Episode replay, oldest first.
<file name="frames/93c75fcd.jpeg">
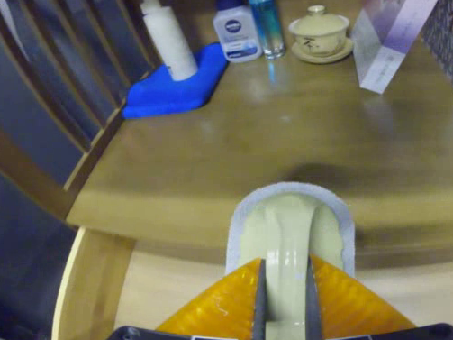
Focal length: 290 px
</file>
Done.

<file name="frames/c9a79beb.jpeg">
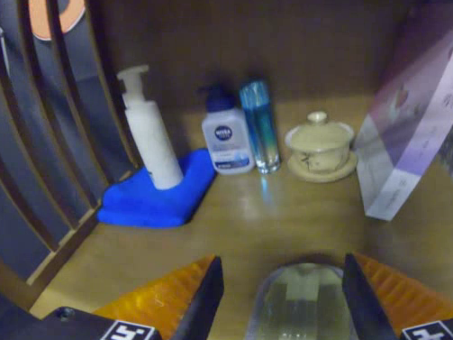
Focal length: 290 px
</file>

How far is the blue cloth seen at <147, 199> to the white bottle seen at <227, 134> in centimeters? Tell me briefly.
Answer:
About 12.9cm, straight-line.
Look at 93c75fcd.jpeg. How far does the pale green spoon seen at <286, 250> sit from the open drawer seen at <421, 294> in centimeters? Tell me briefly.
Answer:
Just about 20.7cm.
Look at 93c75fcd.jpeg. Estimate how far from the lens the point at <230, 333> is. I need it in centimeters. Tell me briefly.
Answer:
Its depth is about 7.9cm.
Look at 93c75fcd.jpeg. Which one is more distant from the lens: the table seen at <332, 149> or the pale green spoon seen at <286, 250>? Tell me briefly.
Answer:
The table is the more distant one.
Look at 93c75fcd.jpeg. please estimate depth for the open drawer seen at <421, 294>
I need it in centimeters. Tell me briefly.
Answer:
The depth is 21.2cm.
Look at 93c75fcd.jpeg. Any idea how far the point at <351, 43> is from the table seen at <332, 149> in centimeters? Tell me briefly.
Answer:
19.7cm or so.
